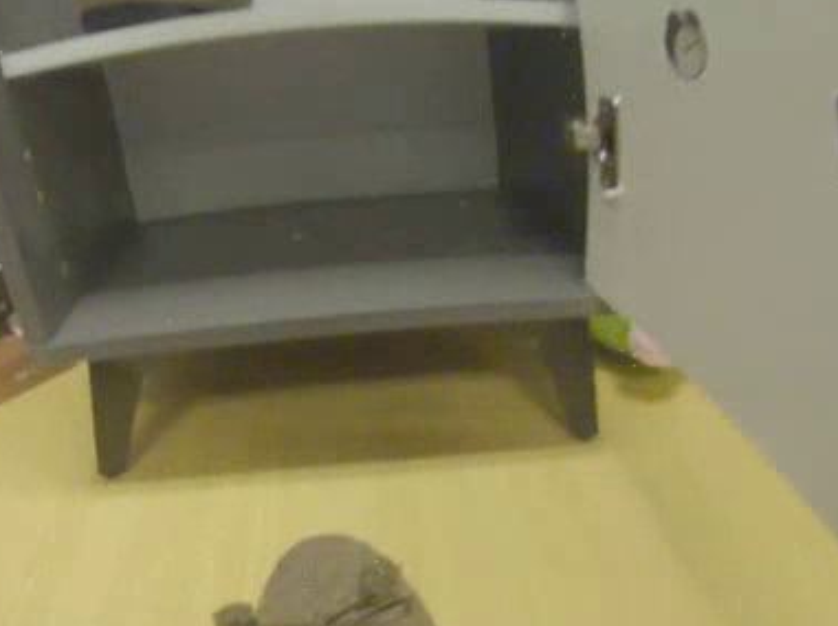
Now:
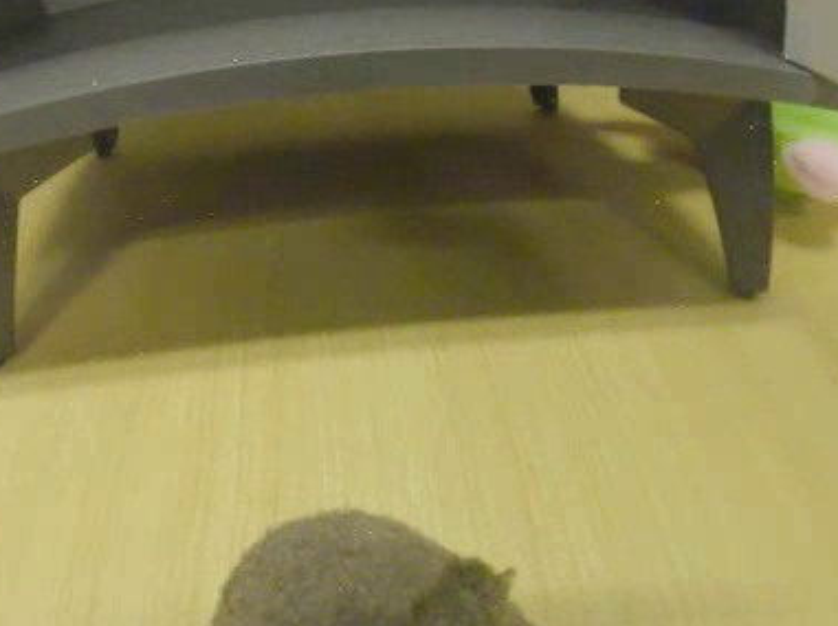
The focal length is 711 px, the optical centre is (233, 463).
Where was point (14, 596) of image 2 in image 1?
[135, 598]
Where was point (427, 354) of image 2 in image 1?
[374, 480]
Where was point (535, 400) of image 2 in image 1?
[433, 505]
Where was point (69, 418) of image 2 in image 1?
[162, 510]
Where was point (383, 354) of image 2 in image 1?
[349, 479]
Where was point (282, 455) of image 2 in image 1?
[286, 532]
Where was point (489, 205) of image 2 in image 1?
[433, 382]
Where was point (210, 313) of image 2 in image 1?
[247, 452]
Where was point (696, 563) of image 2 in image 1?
[510, 585]
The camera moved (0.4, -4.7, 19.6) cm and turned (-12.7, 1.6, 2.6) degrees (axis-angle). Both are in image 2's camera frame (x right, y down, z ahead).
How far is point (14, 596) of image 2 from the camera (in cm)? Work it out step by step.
In image 1: (135, 598)
Lens distortion: too large to triangulate
Estimated depth ≈ 21.5 cm
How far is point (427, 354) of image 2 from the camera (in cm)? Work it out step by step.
In image 1: (374, 480)
Lens distortion: too large to triangulate
Estimated depth ≈ 26.9 cm
